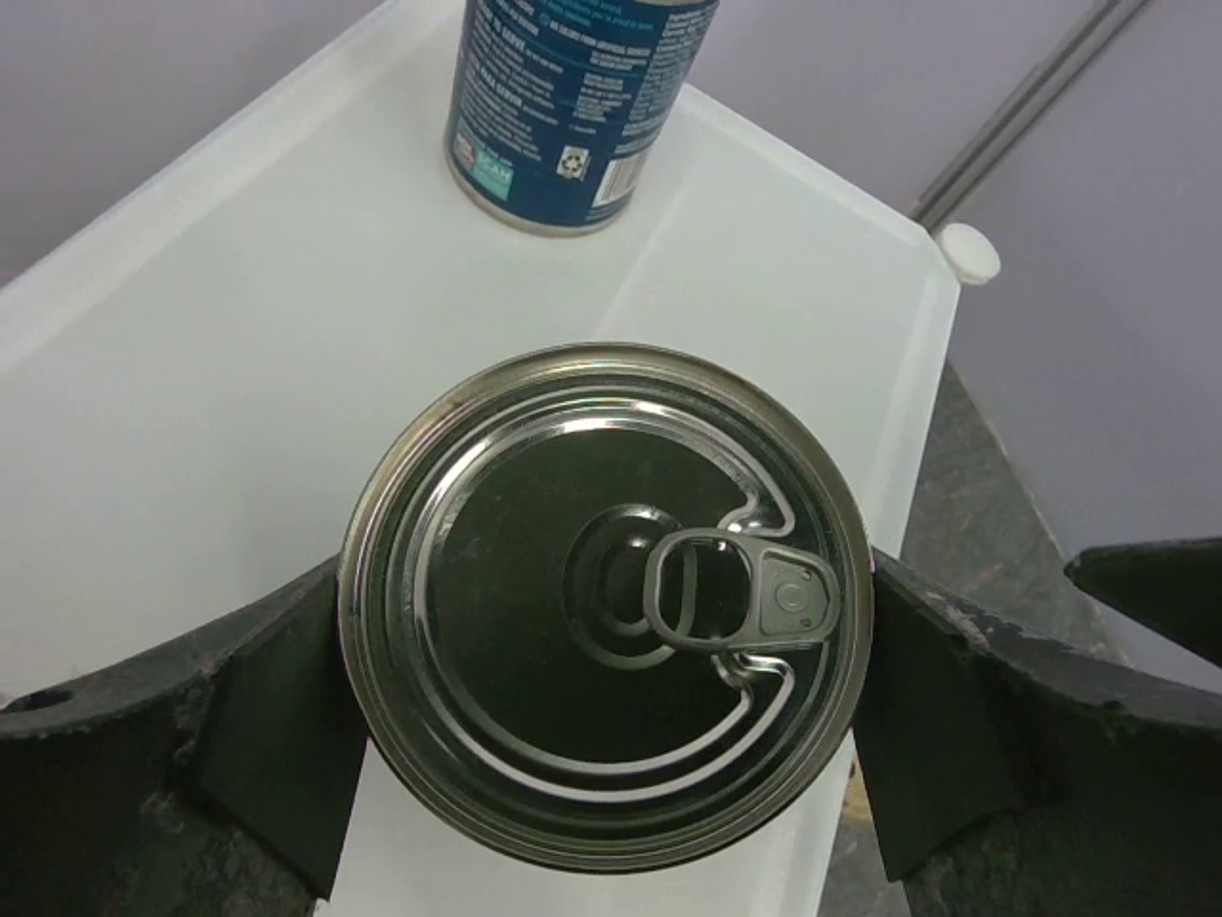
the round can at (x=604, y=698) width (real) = 8.3 centimeters.
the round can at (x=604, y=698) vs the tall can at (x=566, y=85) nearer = The round can.
